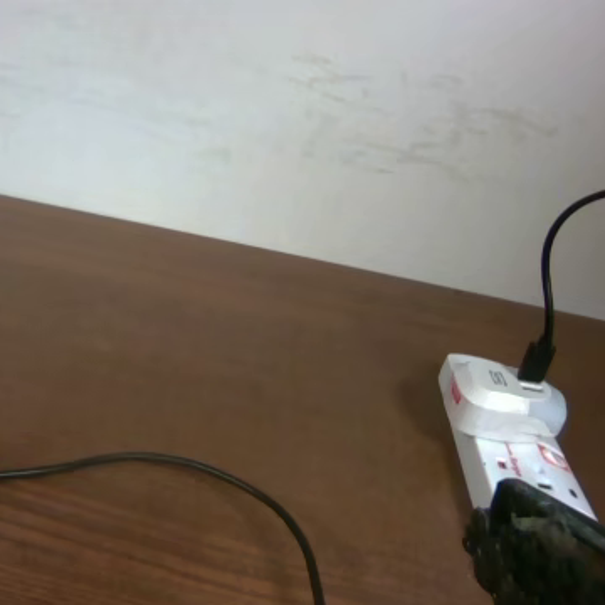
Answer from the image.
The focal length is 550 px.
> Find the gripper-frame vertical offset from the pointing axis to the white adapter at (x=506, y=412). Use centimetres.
13.5 down
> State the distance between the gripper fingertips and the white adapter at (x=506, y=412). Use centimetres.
30.5
